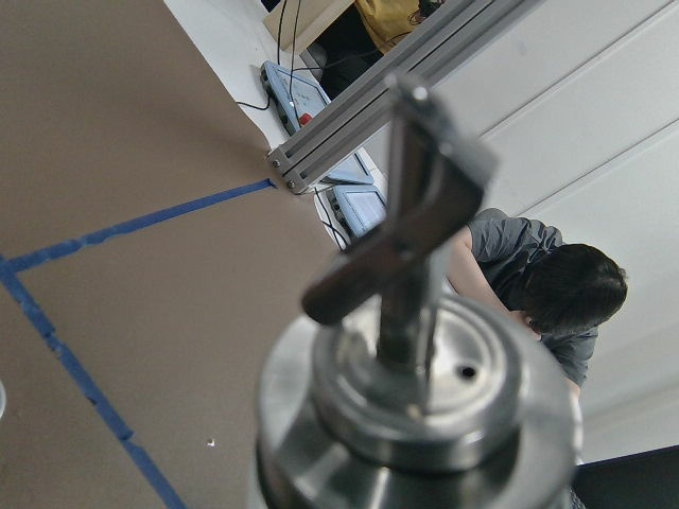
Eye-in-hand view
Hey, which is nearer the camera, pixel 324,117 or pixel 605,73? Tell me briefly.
Pretty sure it's pixel 324,117.

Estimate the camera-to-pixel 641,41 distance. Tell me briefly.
Maybe 2.02 m.

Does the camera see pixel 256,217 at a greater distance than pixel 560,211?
No.

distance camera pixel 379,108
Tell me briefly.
The depth is 0.56 m.

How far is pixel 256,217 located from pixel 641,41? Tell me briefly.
I get 2.16 m.

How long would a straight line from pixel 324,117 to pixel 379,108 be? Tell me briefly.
About 0.07 m apart.

